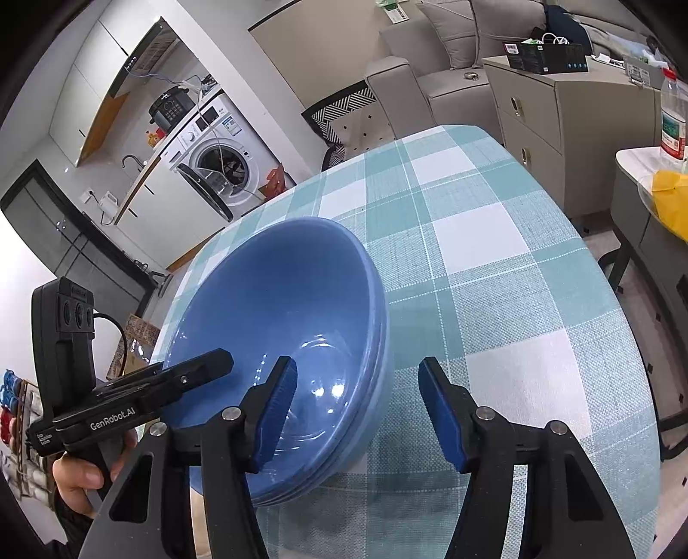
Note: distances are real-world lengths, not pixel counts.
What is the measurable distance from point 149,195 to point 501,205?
223.6 cm

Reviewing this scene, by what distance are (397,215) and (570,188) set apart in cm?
51.7

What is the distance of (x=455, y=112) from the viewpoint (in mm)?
802

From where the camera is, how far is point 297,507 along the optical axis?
15.1 centimetres

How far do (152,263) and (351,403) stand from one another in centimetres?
287.1

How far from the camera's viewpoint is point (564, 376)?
123 mm

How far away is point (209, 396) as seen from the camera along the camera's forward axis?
0.530ft

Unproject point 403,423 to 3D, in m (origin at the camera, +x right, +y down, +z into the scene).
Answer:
(0.032, 0.084, 0.161)

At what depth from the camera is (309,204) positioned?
40.8cm

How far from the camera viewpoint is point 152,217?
1.635 metres

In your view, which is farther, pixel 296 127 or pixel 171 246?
pixel 171 246

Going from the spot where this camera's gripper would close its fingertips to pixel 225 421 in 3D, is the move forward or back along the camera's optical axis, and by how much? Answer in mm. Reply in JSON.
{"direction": "back", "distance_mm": 60}

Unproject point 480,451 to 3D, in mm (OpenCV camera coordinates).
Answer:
(36, 44, 61)

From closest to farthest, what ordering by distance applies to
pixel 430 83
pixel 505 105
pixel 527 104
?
1. pixel 527 104
2. pixel 505 105
3. pixel 430 83

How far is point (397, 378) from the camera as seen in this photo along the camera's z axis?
0.182 meters

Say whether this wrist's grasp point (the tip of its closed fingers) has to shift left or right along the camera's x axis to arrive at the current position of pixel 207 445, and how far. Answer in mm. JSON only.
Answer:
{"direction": "left", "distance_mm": 44}

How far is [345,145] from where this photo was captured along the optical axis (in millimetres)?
1663

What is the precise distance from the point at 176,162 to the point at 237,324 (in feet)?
5.348

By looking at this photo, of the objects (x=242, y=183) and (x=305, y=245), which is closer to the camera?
(x=305, y=245)

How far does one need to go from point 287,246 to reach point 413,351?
0.117 metres

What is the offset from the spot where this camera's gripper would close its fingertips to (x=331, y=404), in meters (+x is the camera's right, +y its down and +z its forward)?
(-0.017, 0.032, 0.030)

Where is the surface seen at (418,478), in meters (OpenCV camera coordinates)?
(0.039, 0.113, 0.134)

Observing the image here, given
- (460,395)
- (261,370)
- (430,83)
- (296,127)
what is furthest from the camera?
(296,127)

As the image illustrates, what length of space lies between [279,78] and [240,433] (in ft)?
6.199

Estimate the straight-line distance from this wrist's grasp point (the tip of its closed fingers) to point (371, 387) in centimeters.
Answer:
4.6

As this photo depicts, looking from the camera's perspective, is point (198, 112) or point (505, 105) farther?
point (198, 112)

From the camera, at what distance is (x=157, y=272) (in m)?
2.071
